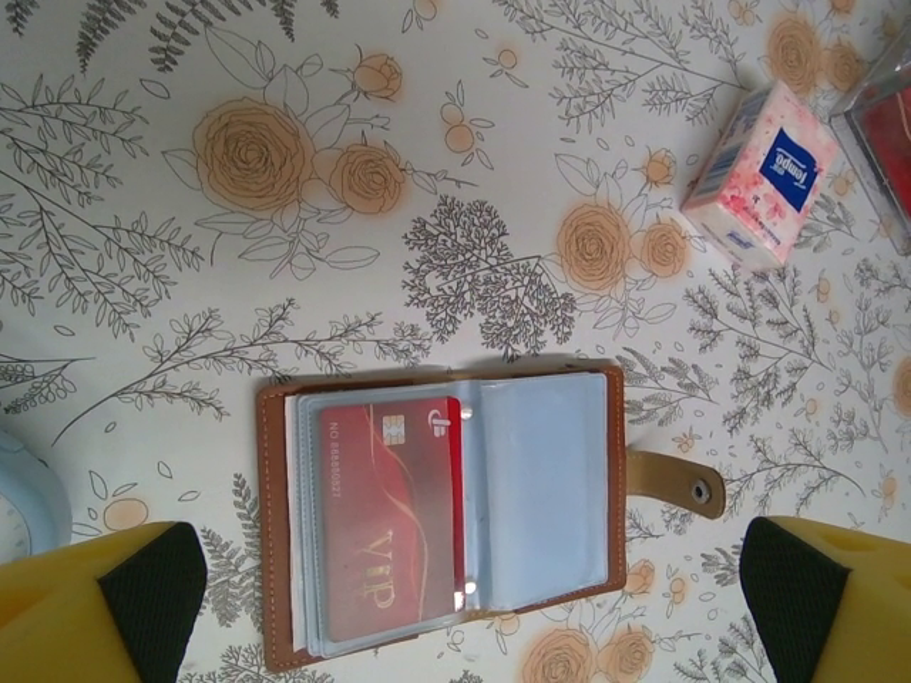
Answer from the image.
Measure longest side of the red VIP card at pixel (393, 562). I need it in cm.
8 centimetres
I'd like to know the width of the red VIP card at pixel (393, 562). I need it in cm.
5 centimetres
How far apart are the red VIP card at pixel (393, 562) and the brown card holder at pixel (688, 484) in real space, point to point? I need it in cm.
13 centimetres
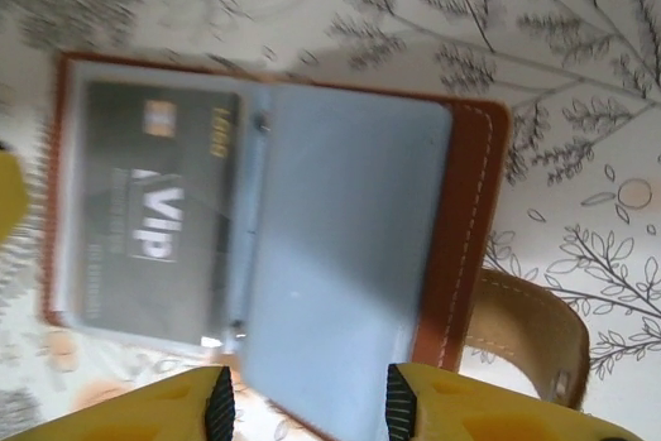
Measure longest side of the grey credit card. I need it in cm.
9 centimetres
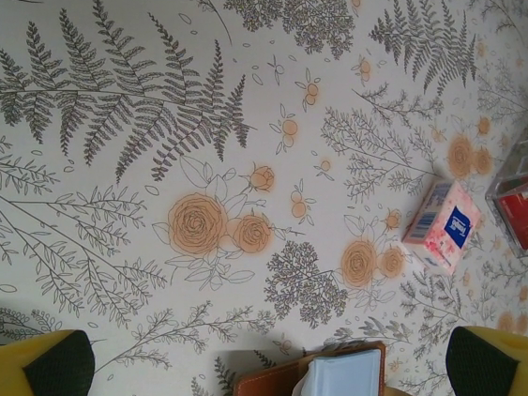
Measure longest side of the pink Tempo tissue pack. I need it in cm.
8 centimetres
